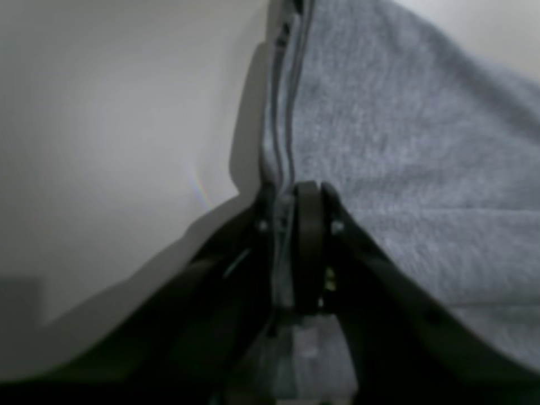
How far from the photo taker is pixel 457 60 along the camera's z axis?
14.7 centimetres

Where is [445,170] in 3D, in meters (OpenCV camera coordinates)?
(0.085, -0.015, 0.143)

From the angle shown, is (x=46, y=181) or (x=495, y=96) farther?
(x=495, y=96)

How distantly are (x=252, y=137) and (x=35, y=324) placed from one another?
3.79 inches

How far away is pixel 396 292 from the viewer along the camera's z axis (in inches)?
2.54

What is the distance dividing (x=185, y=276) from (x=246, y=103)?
7.7 cm

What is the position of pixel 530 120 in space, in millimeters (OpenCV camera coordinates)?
(141, -44, 154)

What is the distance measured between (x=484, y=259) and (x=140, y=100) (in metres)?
0.16

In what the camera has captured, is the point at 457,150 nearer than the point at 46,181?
No

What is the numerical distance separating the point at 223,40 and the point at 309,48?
35mm

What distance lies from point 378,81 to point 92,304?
145 mm

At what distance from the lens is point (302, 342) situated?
0.11m

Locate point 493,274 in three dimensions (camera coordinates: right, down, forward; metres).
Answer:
(0.106, 0.034, 0.137)

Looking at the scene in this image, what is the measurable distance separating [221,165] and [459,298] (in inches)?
4.84

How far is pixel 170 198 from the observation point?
0.11 metres

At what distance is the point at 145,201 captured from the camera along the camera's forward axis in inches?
4.40

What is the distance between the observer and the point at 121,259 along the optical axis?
4.28 inches

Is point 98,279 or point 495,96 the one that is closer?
point 98,279

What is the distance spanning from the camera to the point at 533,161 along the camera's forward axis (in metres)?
0.15

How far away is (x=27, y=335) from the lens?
10.1cm

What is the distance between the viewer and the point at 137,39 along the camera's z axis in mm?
115
